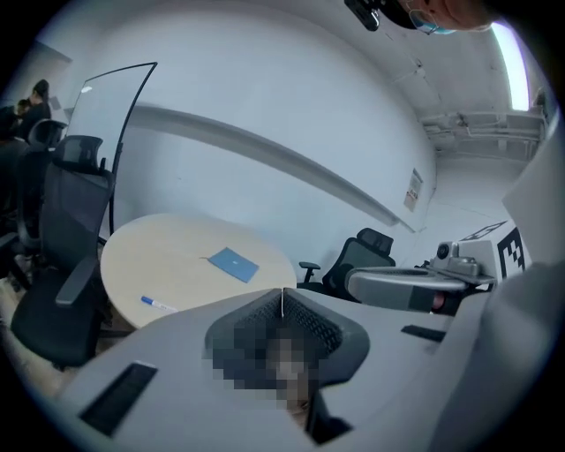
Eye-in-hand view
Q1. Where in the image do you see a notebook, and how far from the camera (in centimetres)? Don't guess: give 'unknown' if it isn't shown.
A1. column 233, row 262, 64 cm

